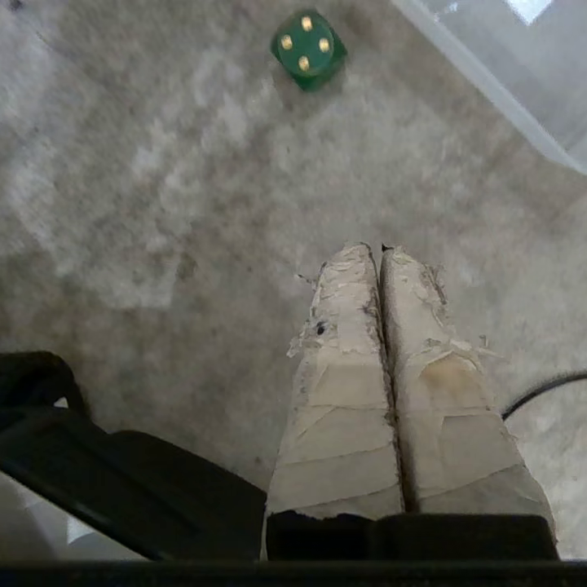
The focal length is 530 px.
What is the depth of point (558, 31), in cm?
45.9
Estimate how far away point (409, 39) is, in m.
0.468
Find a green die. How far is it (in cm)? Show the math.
Location: (309, 51)
Edges: (285, 68), (332, 29)
Span in the image = √((332 - 285)² + (68 - 29)²) = 61 px
Physical span ≈ 4.9 cm
Depth = focal length · physical span / span in the image = 530 · 4.9 / 61 = 42.6 cm
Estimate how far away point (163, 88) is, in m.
0.487
